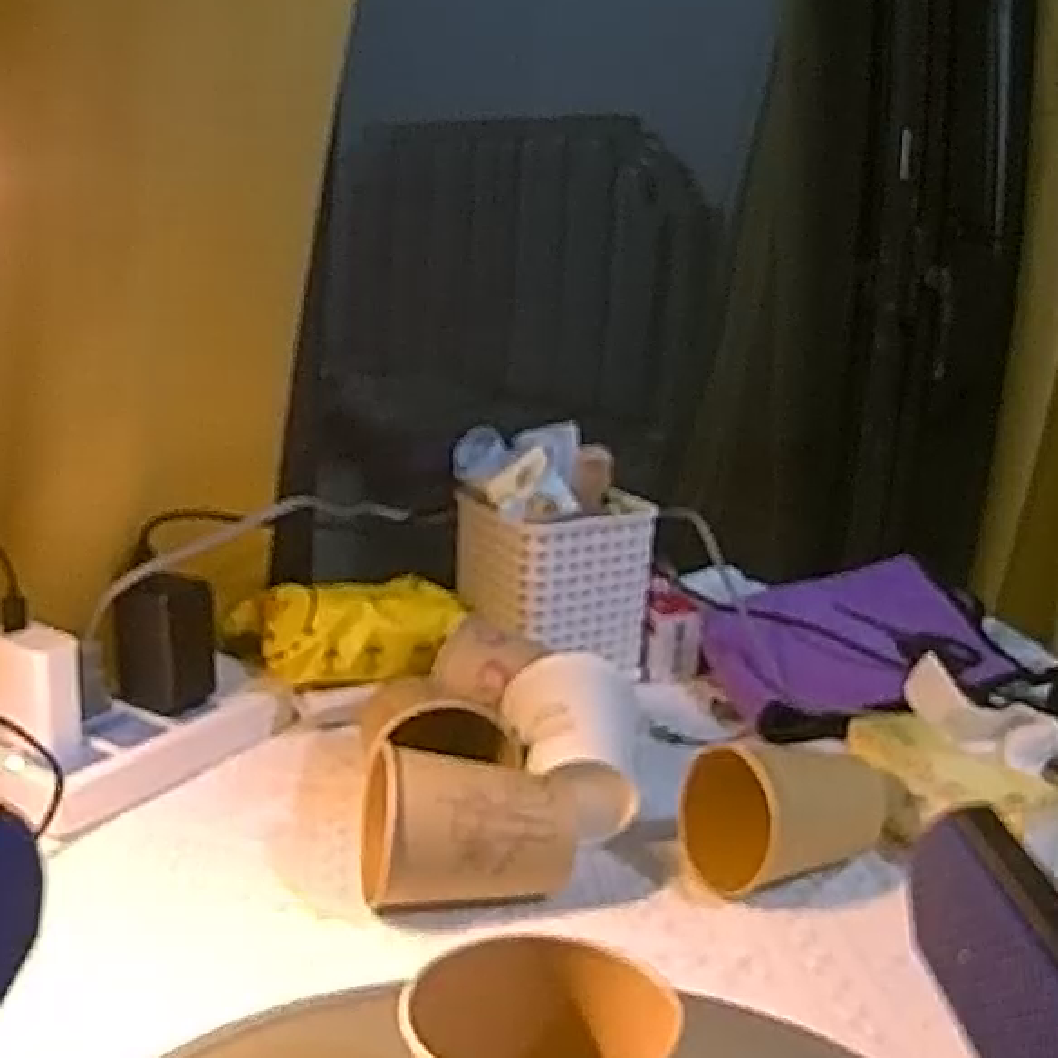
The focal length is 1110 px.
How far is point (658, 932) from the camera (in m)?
0.444
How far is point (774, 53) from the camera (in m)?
1.303
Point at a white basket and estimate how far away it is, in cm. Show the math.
Position in the image: (560, 578)
Endpoints: (457, 564), (648, 584)
Apparent size = sqrt((648 - 457)^2 + (584 - 564)^2) = 192 px
Real size ≈ 12.1 cm
Distance = focal length * real size / apparent size = 1110 * 12.1 / 192 = 70.0 cm
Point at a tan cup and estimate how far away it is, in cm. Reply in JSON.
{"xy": [540, 1046], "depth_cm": 30.2}
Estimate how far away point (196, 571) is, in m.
0.606
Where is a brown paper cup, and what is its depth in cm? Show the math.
Position in the image: (450, 832)
Endpoints: (469, 761), (469, 903)
Apparent size = 903 - 761 = 142 px
Real size ≈ 5.9 cm
Distance = focal length * real size / apparent size = 1110 * 5.9 / 142 = 46.1 cm
